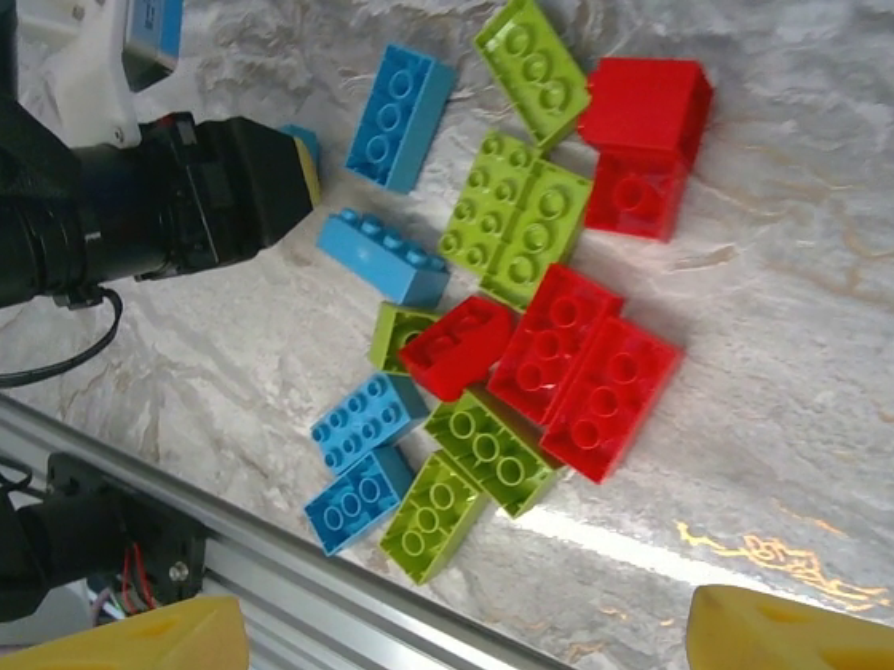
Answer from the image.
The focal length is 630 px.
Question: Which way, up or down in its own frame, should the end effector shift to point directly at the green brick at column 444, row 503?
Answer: down

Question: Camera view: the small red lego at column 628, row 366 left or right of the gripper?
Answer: right

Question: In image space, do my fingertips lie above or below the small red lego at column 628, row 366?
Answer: below

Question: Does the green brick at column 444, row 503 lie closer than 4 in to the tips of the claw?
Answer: no

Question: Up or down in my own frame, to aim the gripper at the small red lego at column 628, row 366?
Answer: down

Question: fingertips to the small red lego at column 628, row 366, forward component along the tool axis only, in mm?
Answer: 163

